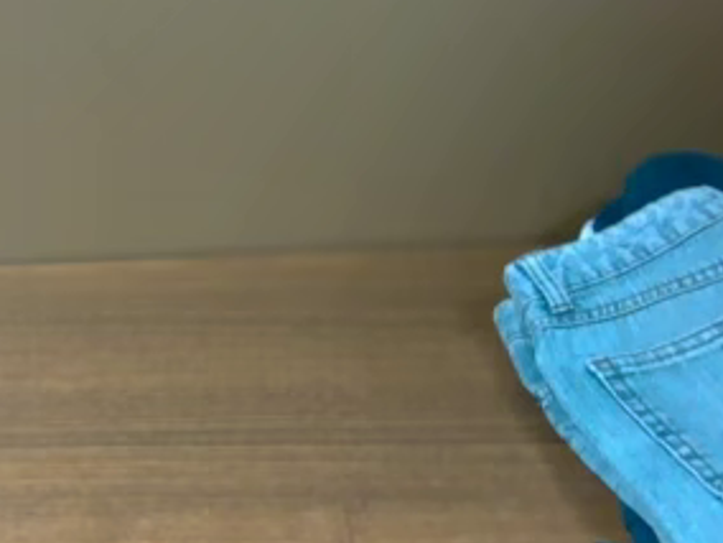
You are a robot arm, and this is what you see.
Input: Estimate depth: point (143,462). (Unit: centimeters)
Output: about 39.8 centimeters
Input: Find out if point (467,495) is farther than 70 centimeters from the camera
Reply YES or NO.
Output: NO
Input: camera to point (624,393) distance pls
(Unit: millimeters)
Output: about 437 millimeters
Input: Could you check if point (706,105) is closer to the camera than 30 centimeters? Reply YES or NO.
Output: NO
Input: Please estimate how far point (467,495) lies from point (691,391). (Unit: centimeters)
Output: about 12.3 centimeters
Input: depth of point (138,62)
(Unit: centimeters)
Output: about 53.6 centimeters
